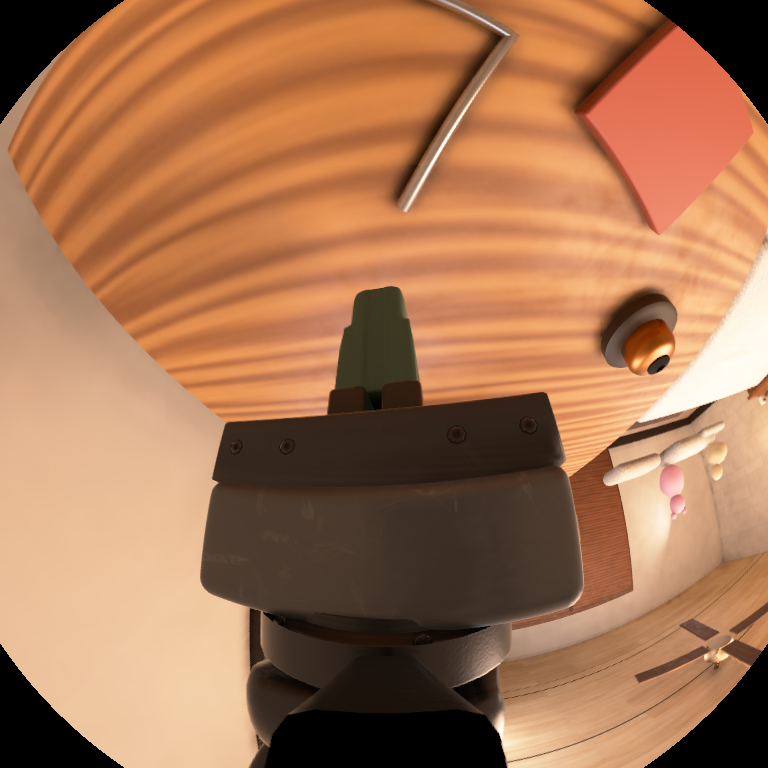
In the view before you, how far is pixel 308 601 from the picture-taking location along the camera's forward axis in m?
0.04

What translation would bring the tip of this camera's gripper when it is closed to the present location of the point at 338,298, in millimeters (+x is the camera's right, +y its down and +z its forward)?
(-31, -26, 48)

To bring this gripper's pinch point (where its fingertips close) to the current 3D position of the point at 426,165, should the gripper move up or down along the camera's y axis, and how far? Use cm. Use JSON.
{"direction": "up", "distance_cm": 7.0}

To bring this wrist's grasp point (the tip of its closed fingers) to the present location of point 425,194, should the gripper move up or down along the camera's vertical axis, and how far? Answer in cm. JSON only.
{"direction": "up", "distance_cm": 6.6}

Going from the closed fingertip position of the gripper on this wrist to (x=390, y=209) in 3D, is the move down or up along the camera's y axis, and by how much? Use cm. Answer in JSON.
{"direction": "up", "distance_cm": 6.1}

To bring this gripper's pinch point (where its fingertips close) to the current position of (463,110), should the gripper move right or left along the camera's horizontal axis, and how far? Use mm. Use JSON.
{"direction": "right", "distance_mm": 33}

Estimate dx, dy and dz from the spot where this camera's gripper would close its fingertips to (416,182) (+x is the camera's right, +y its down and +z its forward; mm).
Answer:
(14, -64, -21)

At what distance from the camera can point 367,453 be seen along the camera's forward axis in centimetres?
6.4

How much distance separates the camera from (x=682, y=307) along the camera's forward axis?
0.15 meters

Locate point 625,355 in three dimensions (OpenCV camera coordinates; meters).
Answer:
(0.211, -0.025, 0.179)

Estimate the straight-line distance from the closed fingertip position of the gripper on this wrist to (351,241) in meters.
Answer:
0.06

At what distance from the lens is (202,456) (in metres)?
0.43

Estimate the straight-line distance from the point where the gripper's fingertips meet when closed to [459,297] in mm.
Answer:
73

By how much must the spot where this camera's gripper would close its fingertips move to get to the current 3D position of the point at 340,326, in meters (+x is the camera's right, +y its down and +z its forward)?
(-0.032, -0.011, 0.069)

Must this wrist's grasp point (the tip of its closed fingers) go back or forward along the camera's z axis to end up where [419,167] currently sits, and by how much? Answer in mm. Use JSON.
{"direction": "back", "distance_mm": 27}

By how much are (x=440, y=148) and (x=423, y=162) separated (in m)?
0.01

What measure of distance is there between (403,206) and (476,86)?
0.235ft

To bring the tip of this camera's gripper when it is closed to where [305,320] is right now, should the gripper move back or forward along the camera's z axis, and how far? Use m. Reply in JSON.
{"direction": "forward", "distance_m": 0.063}

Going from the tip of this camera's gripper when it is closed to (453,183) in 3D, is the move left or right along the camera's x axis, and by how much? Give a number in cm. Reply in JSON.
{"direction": "right", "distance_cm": 3.4}
